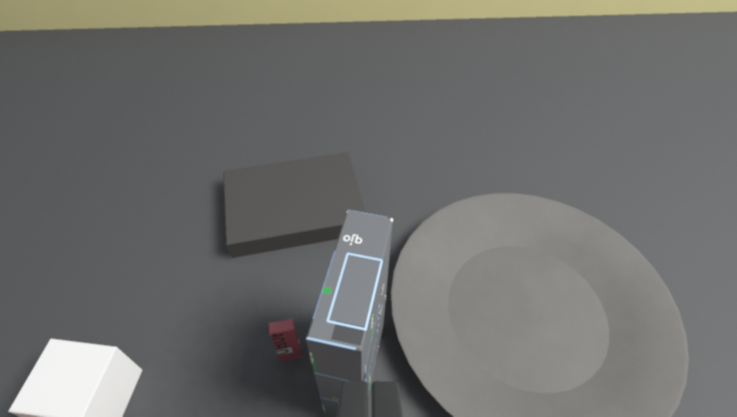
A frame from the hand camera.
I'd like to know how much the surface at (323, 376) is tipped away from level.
Roughly 90 degrees

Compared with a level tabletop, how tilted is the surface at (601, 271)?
Roughly 20 degrees

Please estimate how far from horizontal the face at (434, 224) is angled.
Roughly 23 degrees

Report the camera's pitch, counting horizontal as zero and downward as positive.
Roughly 52 degrees

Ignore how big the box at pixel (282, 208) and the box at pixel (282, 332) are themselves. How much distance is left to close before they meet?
Roughly 95 millimeters

